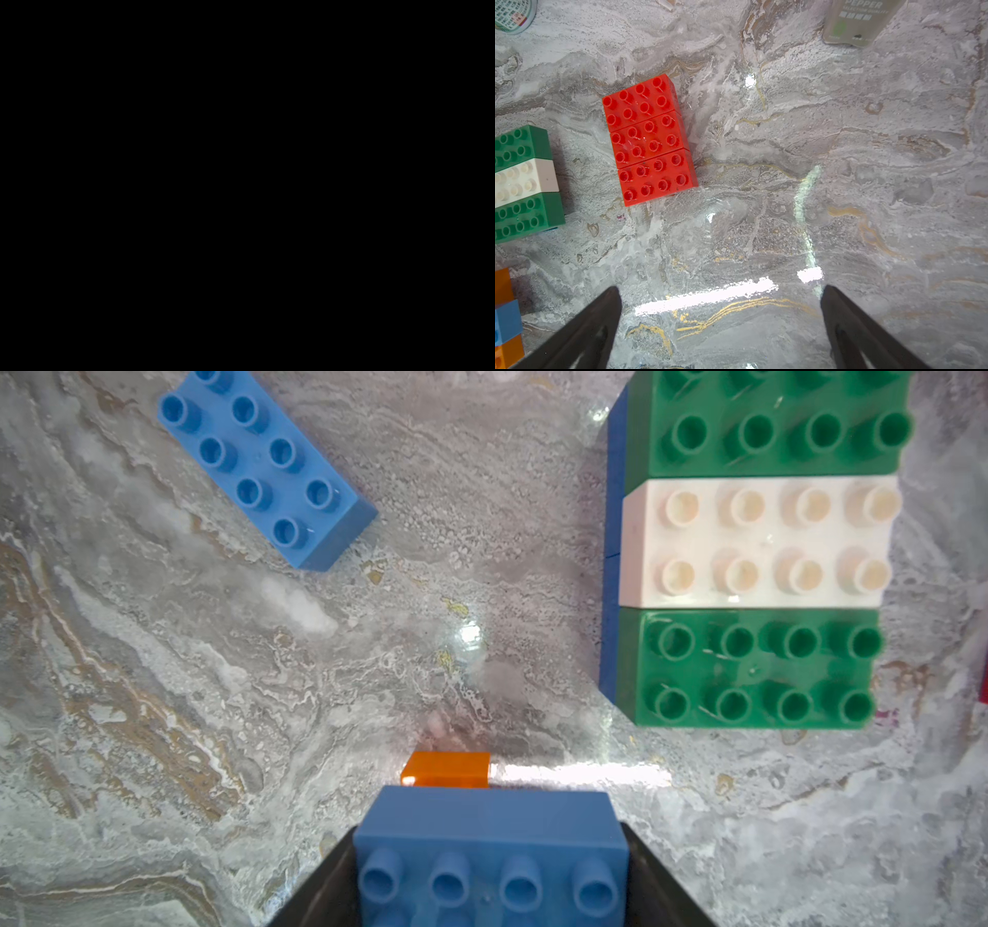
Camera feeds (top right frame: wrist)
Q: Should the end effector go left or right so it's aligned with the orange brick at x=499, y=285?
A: left
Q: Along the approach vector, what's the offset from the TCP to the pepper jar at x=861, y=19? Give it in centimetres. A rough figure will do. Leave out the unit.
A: 13
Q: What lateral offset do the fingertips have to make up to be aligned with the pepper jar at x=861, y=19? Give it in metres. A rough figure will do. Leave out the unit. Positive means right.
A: 0.11
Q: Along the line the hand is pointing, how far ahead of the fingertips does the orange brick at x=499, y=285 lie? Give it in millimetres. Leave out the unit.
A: 95
